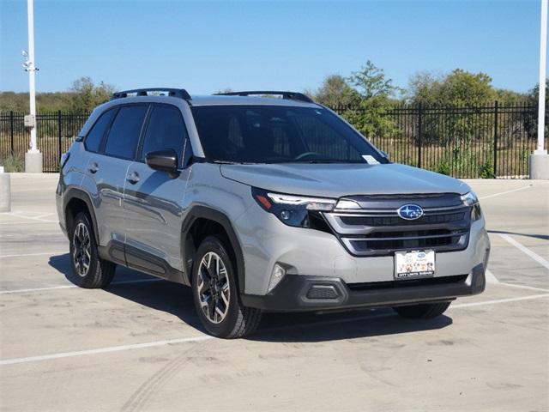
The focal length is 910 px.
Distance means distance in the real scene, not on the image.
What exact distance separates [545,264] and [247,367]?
6.00m

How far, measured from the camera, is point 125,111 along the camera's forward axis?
8.97 metres

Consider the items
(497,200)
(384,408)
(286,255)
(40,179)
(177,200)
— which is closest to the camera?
(384,408)

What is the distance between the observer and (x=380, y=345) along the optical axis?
6.85 m

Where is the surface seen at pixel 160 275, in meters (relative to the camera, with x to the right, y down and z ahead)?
(-0.98, 0.60, 7.84)

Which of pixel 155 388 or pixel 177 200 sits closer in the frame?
pixel 155 388

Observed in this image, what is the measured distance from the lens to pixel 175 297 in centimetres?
904

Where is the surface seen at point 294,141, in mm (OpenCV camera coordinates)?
(176, -566, 7977)

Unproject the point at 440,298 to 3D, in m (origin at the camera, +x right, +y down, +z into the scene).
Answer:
(1.23, 0.68, 6.75)

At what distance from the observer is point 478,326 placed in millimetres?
7535

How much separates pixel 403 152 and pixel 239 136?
1215 inches

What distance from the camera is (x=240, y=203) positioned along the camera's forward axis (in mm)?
6625

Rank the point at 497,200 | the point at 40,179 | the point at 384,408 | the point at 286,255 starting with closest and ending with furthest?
the point at 384,408, the point at 286,255, the point at 497,200, the point at 40,179

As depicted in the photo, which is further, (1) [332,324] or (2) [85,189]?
(2) [85,189]

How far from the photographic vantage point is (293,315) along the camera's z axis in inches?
316

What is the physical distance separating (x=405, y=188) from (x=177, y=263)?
2041 mm

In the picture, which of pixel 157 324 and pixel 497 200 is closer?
pixel 157 324

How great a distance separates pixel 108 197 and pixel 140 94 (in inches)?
42.3

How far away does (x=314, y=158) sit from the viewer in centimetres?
766

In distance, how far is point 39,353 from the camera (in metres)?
6.66

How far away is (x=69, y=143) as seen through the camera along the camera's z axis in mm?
38406

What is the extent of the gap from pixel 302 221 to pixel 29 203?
49.9ft

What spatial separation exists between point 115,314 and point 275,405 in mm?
3118
